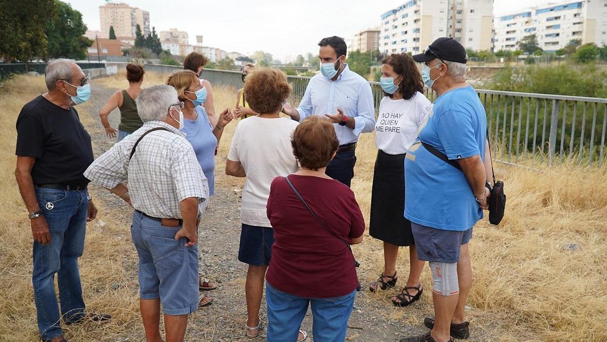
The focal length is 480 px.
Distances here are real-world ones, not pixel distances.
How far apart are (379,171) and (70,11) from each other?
218 ft

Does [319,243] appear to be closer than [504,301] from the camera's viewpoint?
Yes

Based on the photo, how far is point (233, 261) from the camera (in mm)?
4836

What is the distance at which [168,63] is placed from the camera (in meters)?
54.4

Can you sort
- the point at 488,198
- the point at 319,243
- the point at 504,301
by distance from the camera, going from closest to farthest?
the point at 319,243 → the point at 488,198 → the point at 504,301

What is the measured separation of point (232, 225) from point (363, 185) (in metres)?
2.35

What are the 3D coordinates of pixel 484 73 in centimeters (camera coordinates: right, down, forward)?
(1767, -949, 4678)

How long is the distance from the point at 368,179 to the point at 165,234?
555 cm

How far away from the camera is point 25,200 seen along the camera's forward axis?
9.83 ft

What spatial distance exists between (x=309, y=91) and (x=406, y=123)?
1160 mm

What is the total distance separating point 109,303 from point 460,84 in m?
3.02

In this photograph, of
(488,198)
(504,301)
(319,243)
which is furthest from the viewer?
(504,301)

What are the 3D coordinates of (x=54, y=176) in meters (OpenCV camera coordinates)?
(-1.60, 0.03, 3.08)

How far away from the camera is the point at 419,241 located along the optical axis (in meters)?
3.05

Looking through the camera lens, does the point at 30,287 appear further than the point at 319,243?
Yes

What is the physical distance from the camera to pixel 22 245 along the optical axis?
193 inches

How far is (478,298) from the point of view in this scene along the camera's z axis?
3879mm

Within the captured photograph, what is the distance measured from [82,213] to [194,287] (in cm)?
111

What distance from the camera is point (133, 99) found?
5.59 metres

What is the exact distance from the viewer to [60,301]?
11.5ft

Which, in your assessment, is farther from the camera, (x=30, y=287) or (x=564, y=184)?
(x=564, y=184)

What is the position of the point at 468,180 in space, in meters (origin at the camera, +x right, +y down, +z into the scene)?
(0.99, 0.05, 2.87)

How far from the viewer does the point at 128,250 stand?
504 cm
